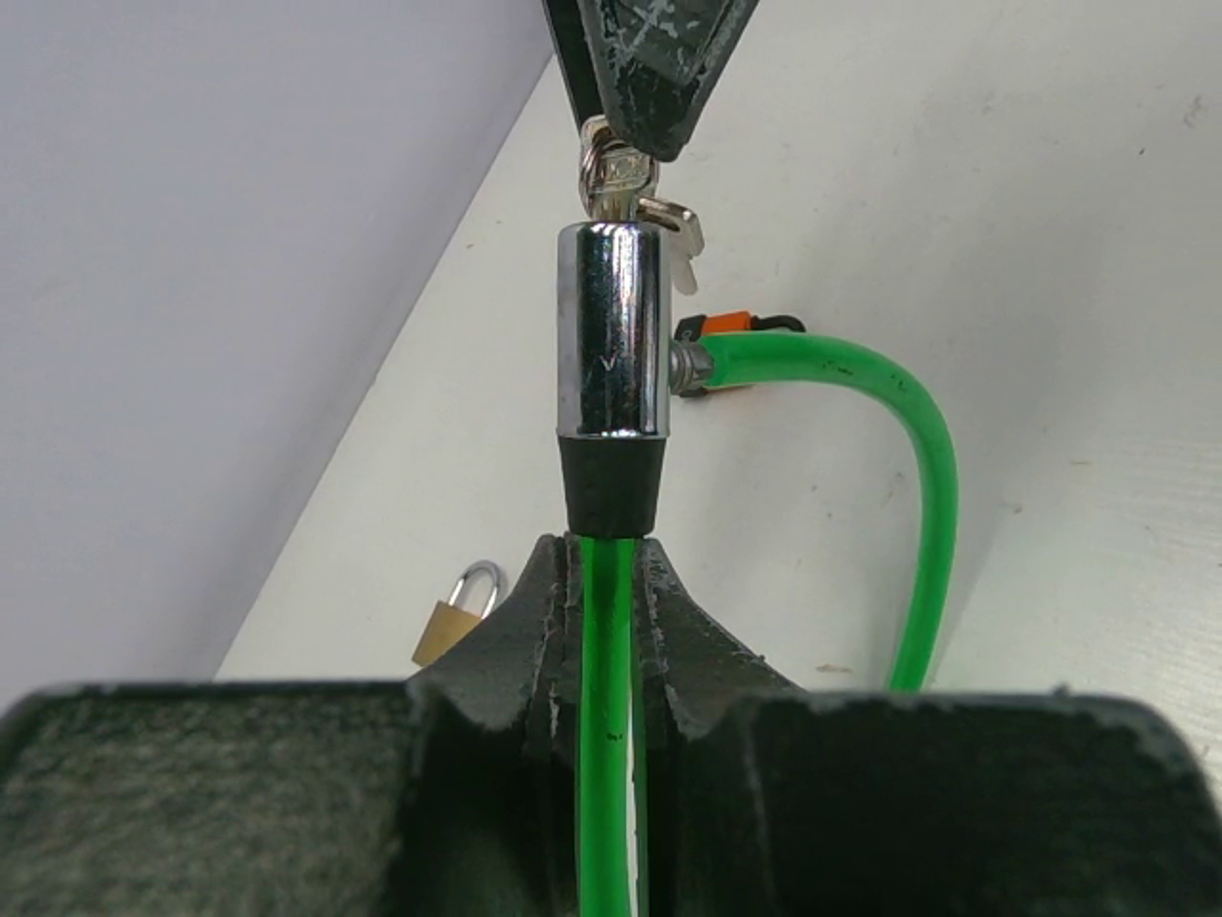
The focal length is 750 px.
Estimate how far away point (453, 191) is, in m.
0.707
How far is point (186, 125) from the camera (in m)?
0.542
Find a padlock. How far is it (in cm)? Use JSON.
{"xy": [451, 621], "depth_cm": 43.7}
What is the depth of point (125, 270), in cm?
53.1
